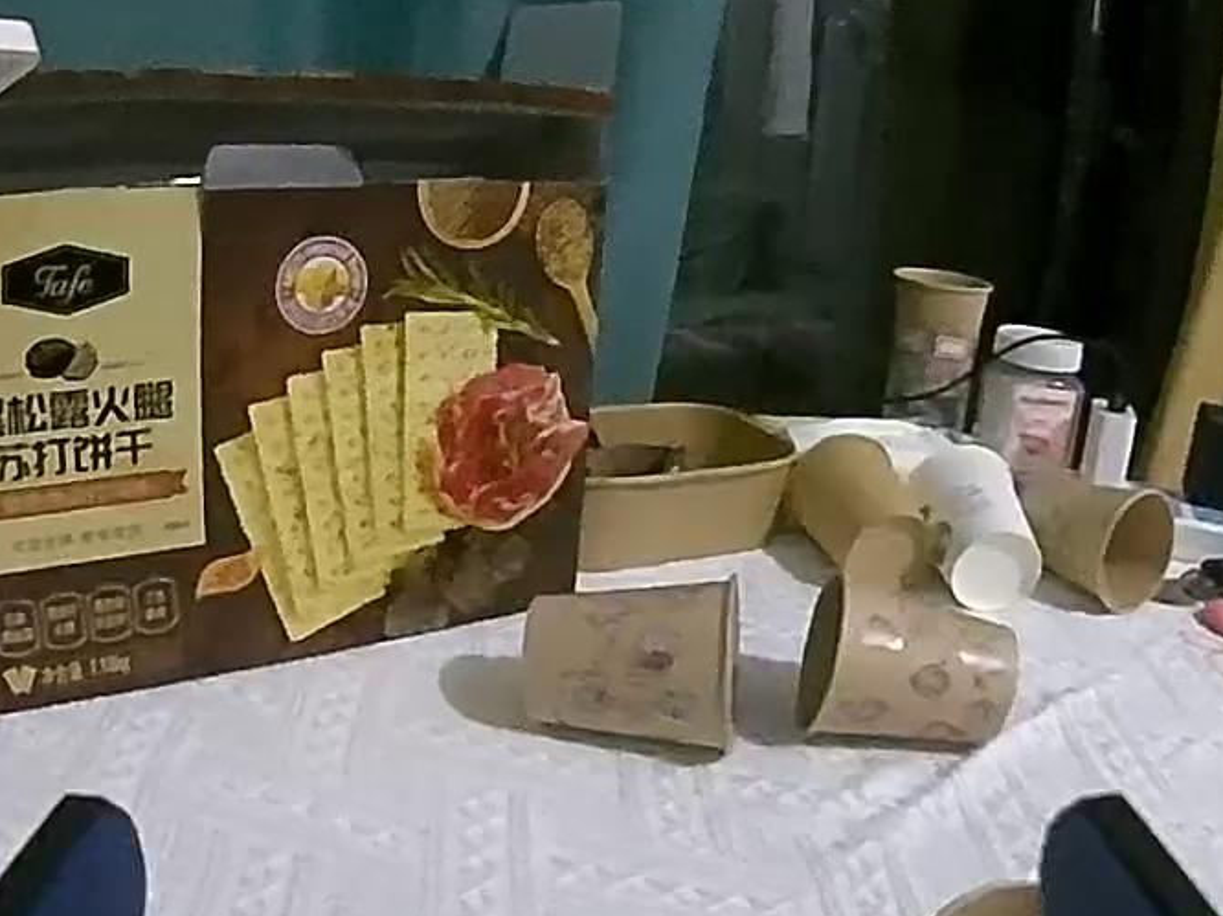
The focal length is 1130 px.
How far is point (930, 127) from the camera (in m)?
1.326
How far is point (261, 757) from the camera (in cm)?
42.9
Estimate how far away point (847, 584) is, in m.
0.464
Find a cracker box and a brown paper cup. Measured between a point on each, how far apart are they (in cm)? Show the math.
Cracker box: at (228, 364), depth: about 43.9 cm
Brown paper cup: at (605, 661), depth: about 44.2 cm
Offset in the image plane: about 19.2 cm
Depth offset = 44.2 - 43.9 = 0.3 cm
Total distance = sqrt(offset in the image plane^2 + depth offset^2) = sqrt(19.2^2 + 0.3^2) = 19.2 cm
